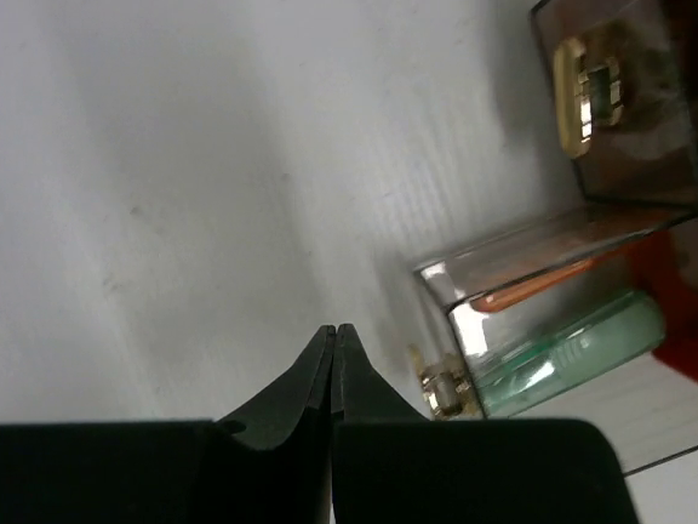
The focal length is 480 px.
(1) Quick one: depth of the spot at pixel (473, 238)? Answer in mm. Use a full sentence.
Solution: Seen from the camera, the spot at pixel (473, 238) lies at a depth of 205 millimetres.
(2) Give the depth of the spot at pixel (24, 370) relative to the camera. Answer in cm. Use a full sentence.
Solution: The spot at pixel (24, 370) appears at a camera distance of 20.7 centimetres.
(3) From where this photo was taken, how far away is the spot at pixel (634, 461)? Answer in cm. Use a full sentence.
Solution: The estimated depth of the spot at pixel (634, 461) from the camera is 22.8 centimetres.
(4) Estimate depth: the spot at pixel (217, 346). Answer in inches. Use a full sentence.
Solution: Seen from the camera, the spot at pixel (217, 346) lies at a depth of 8.2 inches.
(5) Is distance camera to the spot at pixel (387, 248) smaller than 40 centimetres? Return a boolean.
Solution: true
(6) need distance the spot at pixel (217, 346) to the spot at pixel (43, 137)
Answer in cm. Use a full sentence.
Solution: A string stretched from the spot at pixel (217, 346) to the spot at pixel (43, 137) would measure 10.9 centimetres.
